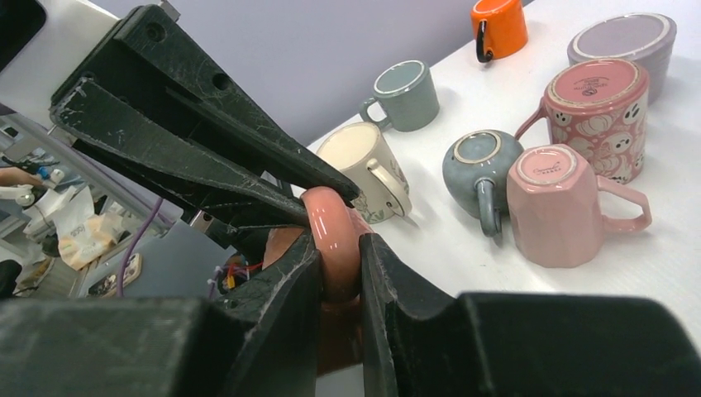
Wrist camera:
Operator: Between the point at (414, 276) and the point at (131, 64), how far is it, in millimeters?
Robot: roughly 151 millimeters
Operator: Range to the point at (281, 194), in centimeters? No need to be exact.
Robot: roughly 16 centimeters
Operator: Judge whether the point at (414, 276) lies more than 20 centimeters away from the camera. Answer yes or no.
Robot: no
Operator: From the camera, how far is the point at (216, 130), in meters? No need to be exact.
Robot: roughly 0.18 meters
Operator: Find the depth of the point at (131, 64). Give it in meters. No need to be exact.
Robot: roughly 0.16 meters
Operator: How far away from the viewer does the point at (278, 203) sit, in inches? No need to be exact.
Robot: roughly 6 inches
